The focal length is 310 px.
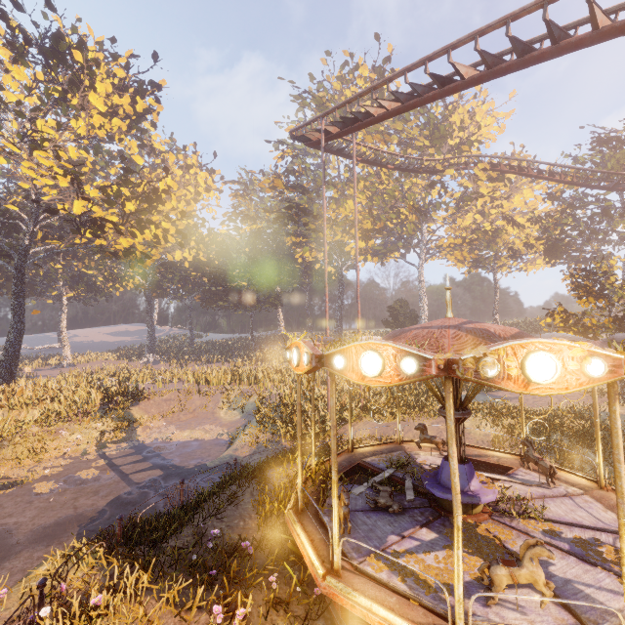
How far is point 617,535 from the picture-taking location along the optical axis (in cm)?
609

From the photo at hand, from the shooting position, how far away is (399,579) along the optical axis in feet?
16.6

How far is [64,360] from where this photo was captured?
45.7m

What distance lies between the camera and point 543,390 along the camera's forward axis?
3705 mm

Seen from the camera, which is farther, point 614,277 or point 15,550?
point 614,277

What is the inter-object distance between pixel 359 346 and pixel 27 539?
11.6m

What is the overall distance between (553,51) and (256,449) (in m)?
17.6

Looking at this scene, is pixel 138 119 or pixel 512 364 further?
pixel 138 119

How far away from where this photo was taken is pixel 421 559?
219 inches

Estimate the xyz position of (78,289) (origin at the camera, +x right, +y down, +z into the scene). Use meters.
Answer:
(-33.05, -3.24, 44.16)

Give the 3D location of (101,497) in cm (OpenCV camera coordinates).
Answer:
(-764, 669, 1130)

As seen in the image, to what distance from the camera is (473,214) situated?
131 ft

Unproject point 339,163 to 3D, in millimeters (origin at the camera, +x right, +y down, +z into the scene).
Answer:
(3808, -21118, 44312)

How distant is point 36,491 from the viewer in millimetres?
11805

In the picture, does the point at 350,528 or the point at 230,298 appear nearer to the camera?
the point at 350,528

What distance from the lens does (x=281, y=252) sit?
61.0 meters

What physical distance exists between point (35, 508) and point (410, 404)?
15.7 meters

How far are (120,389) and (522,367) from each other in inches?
895

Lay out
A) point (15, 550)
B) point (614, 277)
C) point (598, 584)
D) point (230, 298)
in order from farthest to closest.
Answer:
point (230, 298), point (614, 277), point (15, 550), point (598, 584)

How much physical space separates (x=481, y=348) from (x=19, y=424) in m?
21.1

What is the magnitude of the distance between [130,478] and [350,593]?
11.7m

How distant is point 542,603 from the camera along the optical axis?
14.3 ft

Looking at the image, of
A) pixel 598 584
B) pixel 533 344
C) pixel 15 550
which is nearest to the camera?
pixel 533 344
